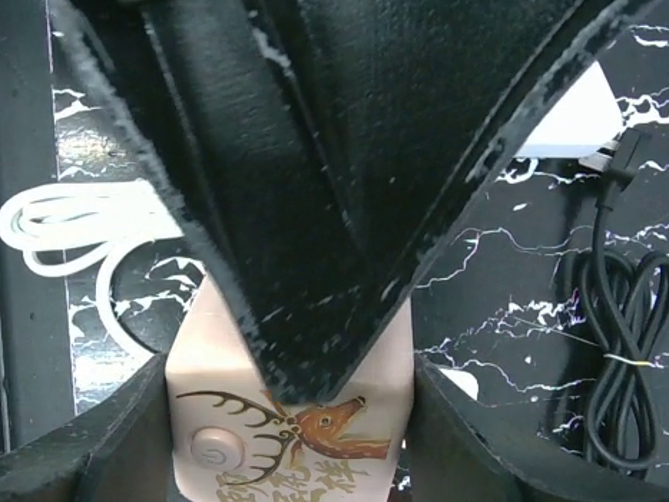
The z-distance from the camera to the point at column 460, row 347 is 36.9 cm.
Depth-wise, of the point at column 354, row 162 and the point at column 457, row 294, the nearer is the point at column 354, row 162.
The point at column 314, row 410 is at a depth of 12.0 cm.
